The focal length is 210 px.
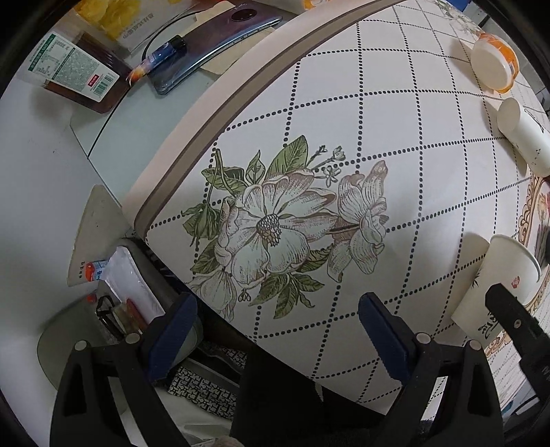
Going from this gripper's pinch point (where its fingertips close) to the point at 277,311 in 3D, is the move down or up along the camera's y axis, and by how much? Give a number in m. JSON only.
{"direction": "down", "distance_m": 0.026}

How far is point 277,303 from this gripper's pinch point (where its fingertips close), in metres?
0.03

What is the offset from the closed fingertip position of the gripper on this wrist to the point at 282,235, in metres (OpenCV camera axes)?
(0.004, -0.033, 0.024)

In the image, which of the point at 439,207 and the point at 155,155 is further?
the point at 155,155

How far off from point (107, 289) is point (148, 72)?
64.6cm

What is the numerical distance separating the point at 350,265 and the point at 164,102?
0.755 ft

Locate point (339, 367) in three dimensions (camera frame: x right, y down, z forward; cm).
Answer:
(5.6, 11.8, 15.3)

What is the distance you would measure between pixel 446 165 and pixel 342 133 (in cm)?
10.1

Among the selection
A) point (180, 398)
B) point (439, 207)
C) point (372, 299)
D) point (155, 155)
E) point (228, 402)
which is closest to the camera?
point (372, 299)

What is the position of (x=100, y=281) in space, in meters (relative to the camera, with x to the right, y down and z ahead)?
(-0.562, 0.155, 0.489)

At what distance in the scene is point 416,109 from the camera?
0.13 metres

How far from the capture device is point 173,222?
0.16 meters

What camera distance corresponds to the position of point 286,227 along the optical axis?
0.504ft

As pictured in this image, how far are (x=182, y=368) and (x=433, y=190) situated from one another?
72.7cm

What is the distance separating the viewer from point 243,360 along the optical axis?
62.9cm

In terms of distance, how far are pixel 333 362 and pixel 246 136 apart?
0.663ft

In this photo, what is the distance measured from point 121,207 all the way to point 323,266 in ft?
0.67

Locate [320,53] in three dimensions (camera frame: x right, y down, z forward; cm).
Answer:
(4.1, -16.7, 14.0)

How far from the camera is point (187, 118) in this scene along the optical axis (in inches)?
6.21

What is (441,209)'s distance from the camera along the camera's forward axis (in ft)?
0.45

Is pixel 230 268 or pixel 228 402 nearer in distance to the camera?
pixel 230 268

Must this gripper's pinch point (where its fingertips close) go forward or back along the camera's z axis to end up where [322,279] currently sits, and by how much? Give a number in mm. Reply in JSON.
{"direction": "forward", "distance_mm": 22}

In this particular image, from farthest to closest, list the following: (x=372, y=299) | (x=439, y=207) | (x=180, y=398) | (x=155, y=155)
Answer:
(x=180, y=398), (x=155, y=155), (x=439, y=207), (x=372, y=299)

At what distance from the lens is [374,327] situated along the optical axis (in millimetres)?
90

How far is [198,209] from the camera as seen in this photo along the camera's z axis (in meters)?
0.16

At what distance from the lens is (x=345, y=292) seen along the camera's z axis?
151 millimetres
